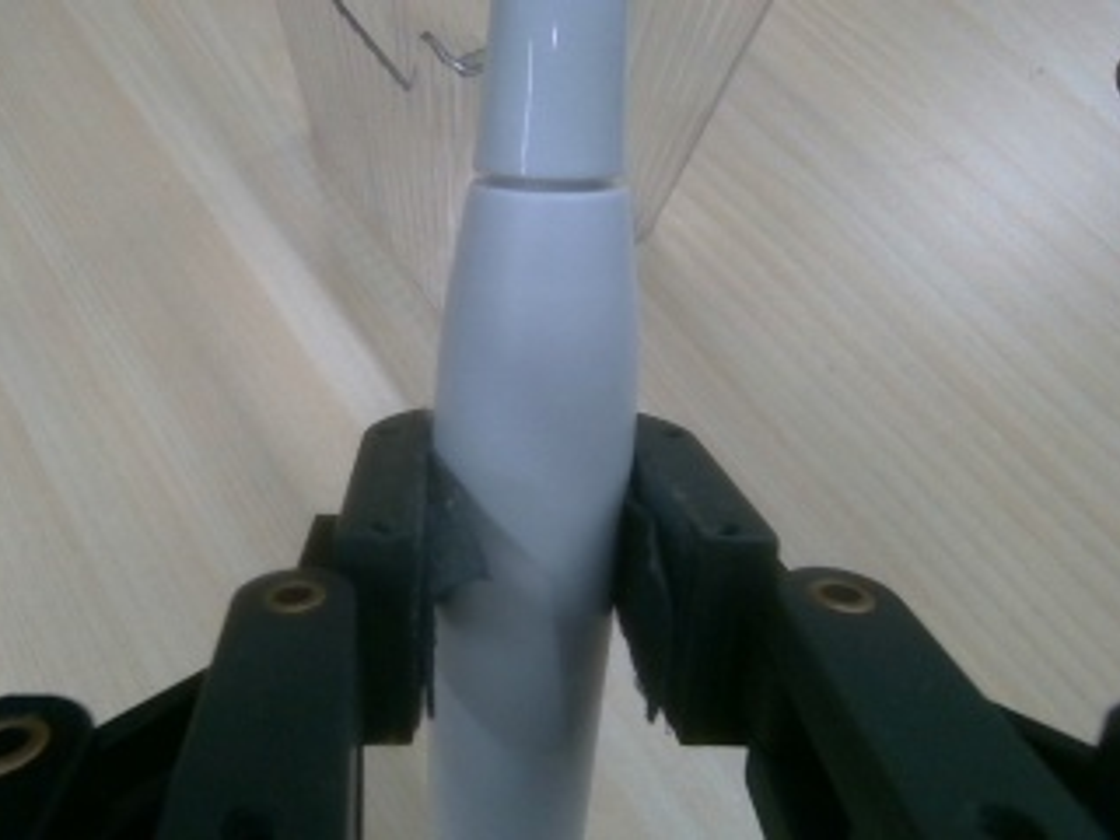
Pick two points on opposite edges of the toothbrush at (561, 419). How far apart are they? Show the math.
Actual size ≈ 2.2 cm
Opposite edges: (435, 418), (631, 420)
Size in pixels = √((631 − 435)² + (420 − 418)²) = 196 px
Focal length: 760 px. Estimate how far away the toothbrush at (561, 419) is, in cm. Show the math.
Distance from the camera = focal length × actual size / size in pixels = 760 × 2.2 / 196 = 8.5 cm
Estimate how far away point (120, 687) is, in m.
0.194
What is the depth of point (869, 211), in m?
0.257
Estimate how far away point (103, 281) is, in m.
0.239
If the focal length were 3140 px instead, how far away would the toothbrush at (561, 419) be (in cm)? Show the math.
Distance from the camera = focal length × actual size / size in pixels = 3140 × 2.2 / 196 = 35.2 cm
